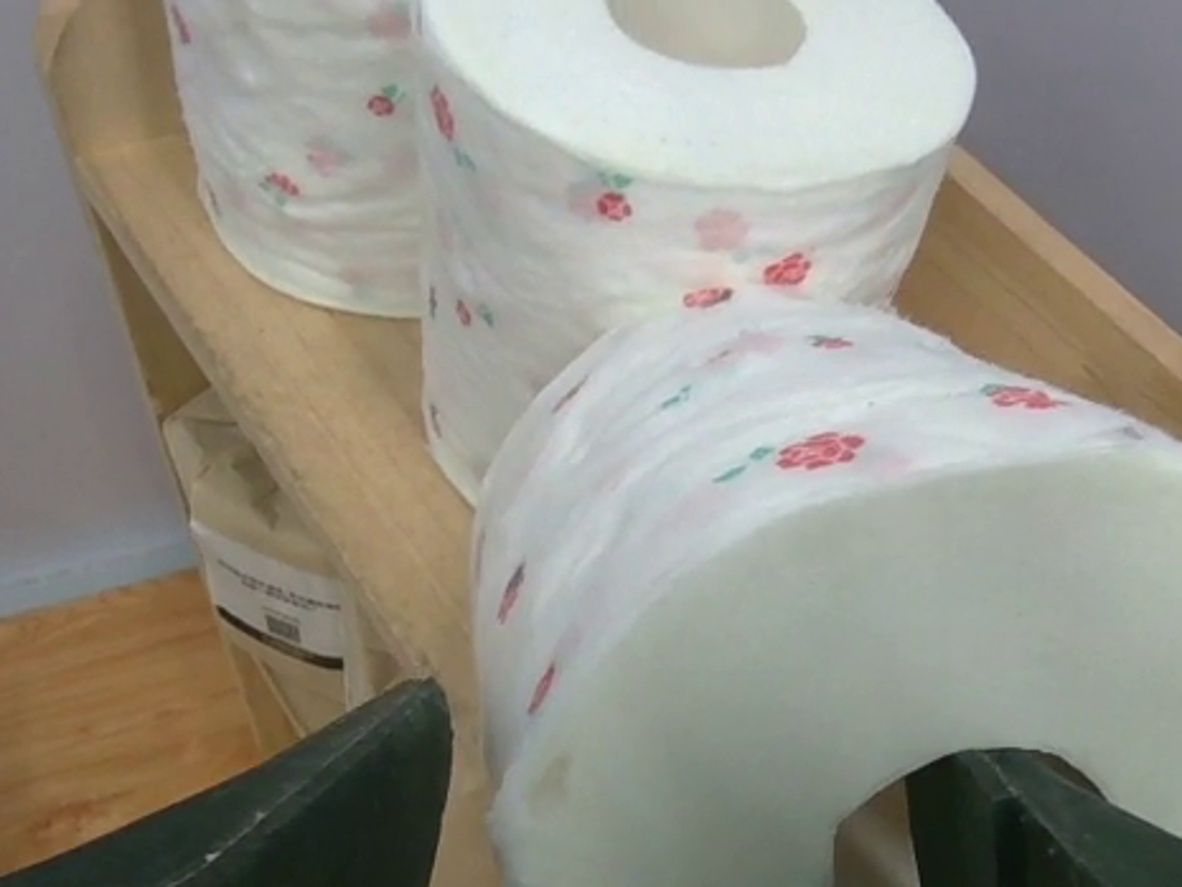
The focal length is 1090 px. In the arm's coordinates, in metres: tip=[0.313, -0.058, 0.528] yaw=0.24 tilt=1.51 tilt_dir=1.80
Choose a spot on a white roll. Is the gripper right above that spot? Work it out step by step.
White roll: pixel (692, 125)
Going straight down, the gripper lands at: (672, 710)
Gap right in the picture: about -0.003 m
Gap up in the picture: about 0.102 m
Picture right, in the arm's axes = (cos(yaw), sin(yaw)) = (cos(0.24), sin(0.24)) = (0.971, 0.238)
Picture up, in the arm's axes = (-sin(yaw), cos(yaw)) = (-0.238, 0.971)
Move = gap right * picture right + gap up * picture up = -0.003 * (0.971, 0.238) + 0.102 * (-0.238, 0.971) = (-0.027, 0.098) m
New position = tip + move = (0.313, -0.058) + (-0.027, 0.098) = (0.286, 0.040) m
Distance to move = sqrt((-0.027)^2 + 0.098^2) = 0.102 m
Lined up (within 0.02 m)? 0.102 >= 0.02, so no
